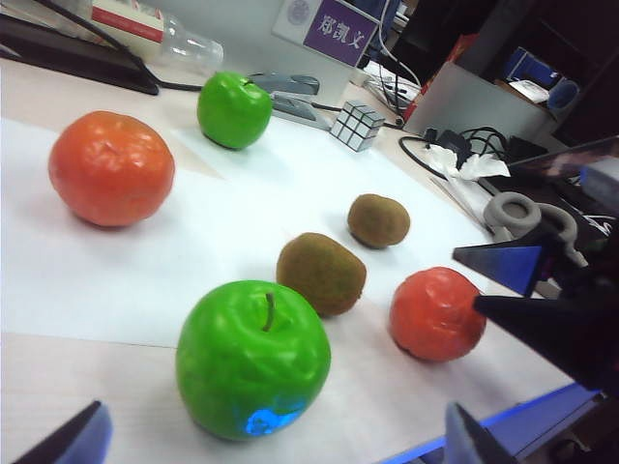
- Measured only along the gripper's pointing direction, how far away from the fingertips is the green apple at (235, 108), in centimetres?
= 40.2
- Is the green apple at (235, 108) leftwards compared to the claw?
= Yes.
